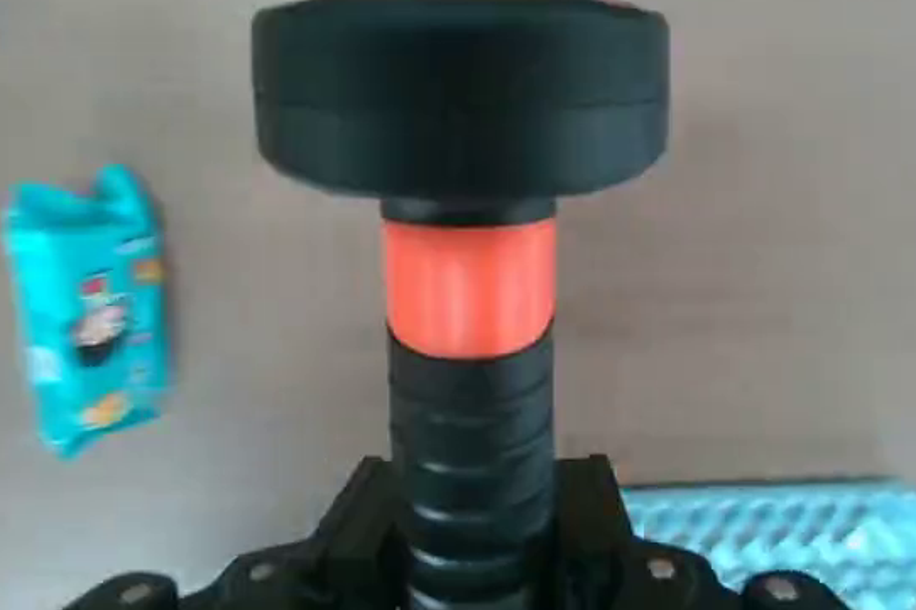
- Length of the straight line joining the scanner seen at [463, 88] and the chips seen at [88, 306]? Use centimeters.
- Around 28.1 centimeters.
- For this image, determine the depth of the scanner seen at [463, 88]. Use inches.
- About 2.8 inches from the camera.
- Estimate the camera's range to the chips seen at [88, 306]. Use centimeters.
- Roughly 28.2 centimeters.
